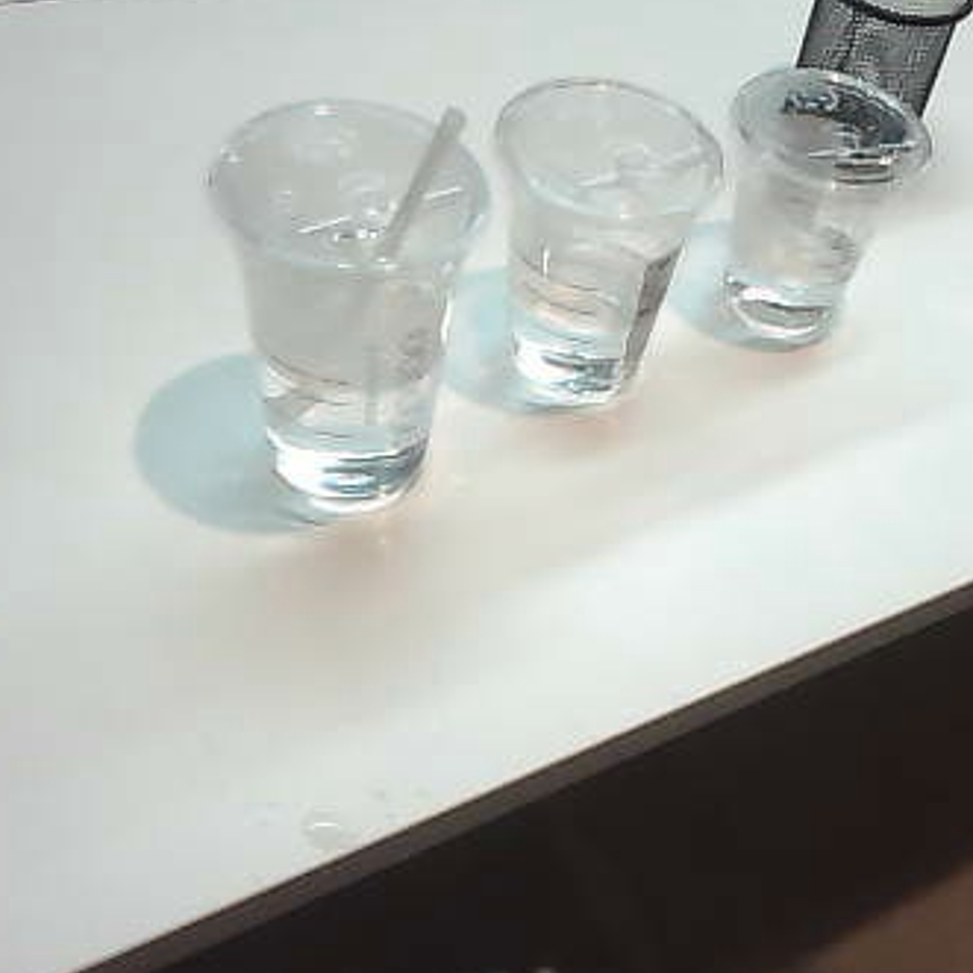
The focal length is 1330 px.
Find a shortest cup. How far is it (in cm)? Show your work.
Position in the image: (833, 142)
Edge pixels: (729, 304), (859, 81)
Size in pixels = sqrt((859 - 729)^2 + (304 - 81)^2) = 258 px
True size ≈ 12.4 cm
Depth = focal length * true size / size in pixels = 1330 * 12.4 / 258 = 63.9 cm
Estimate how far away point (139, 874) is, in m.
0.452
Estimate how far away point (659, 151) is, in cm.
56.6
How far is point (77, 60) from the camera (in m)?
0.732
